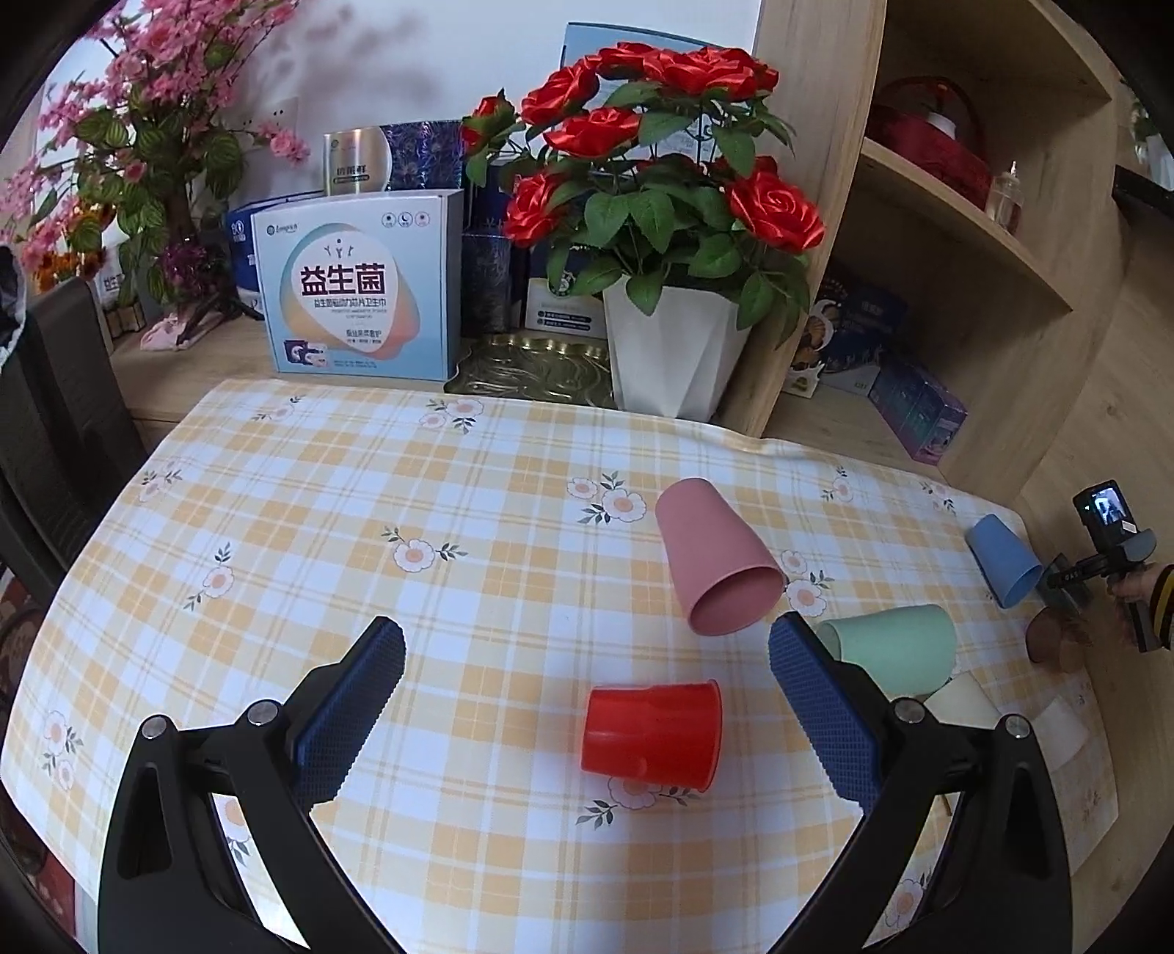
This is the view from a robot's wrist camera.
- Which is nearer the left edge of the frame, the red cup at (658, 733) or the mint-green cup at (902, 647)?
- The red cup
- With the origin at the red cup at (658, 733) and x increasing to the left in the image, is the mint-green cup at (902, 647)'s x coordinate positive or negative?
- Negative
